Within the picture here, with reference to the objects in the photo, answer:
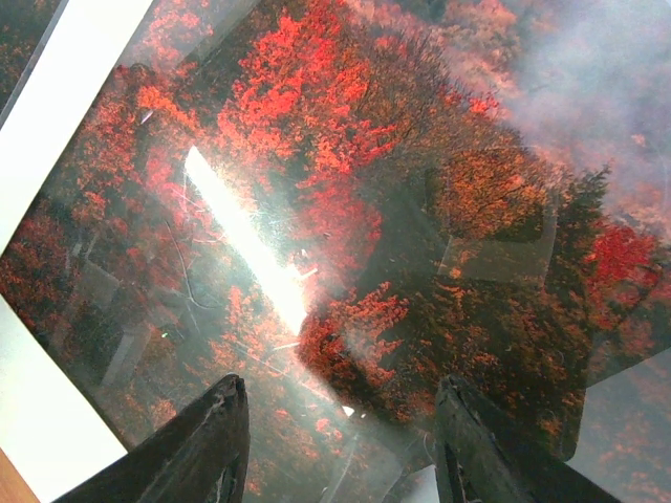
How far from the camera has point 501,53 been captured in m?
0.089

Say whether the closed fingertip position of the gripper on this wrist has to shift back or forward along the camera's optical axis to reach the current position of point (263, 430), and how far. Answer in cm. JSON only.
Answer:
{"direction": "forward", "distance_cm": 2.5}

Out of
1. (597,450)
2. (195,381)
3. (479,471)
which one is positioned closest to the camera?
(479,471)

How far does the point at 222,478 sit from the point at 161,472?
0.029 metres

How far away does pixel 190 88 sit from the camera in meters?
0.114

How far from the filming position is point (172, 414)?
5.16 inches

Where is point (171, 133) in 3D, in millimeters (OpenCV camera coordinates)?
(-47, -33, 117)

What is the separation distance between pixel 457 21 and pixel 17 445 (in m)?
0.208

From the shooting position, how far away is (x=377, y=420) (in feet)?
0.358

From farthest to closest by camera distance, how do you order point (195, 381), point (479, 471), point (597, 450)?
point (195, 381) → point (597, 450) → point (479, 471)

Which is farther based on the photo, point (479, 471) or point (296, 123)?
point (296, 123)

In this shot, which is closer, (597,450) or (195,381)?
(597,450)

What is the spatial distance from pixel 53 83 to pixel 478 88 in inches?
5.03

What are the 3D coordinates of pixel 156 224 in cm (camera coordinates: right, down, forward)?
(-5.4, -0.7, 12.3)

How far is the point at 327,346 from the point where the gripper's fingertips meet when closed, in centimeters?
1.7

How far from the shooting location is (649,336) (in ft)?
0.286

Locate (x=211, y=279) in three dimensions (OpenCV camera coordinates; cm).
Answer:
(-3.6, 0.9, 12.0)

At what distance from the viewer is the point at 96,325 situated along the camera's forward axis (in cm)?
13.6

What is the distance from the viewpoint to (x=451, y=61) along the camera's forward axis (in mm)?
92

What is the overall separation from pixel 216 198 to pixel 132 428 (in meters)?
0.085

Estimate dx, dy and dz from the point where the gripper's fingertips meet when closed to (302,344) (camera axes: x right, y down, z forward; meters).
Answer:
(-0.010, -0.007, 0.017)

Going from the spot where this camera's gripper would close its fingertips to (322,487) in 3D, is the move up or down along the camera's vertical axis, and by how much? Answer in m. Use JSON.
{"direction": "down", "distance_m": 0.036}

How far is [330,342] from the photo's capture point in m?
0.110

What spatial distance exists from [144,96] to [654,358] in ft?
0.477

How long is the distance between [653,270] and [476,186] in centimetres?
4.0

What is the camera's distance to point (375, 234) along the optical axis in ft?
0.337

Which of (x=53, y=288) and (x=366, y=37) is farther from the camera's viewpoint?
(x=53, y=288)
